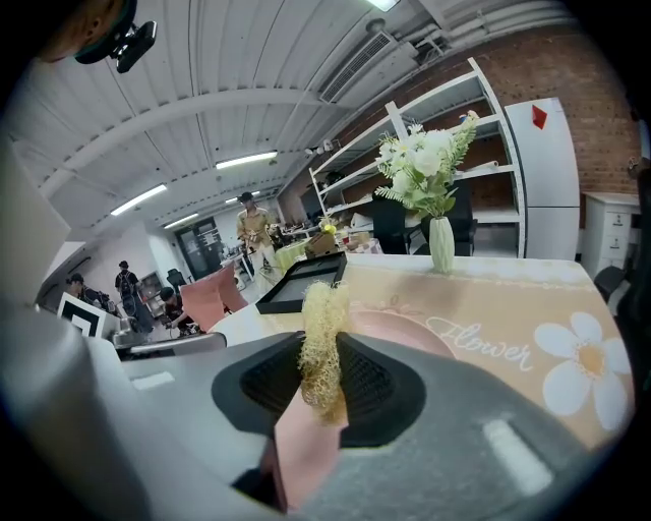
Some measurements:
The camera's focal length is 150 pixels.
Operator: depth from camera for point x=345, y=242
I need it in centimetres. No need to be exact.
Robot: 139cm
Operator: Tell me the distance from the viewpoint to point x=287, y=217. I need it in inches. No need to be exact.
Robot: 208in
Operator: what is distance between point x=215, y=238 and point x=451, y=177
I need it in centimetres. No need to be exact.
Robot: 580cm
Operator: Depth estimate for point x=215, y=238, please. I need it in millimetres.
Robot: 4542mm
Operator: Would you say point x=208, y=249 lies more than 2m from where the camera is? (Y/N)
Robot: Y
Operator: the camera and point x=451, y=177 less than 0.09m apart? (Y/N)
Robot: N
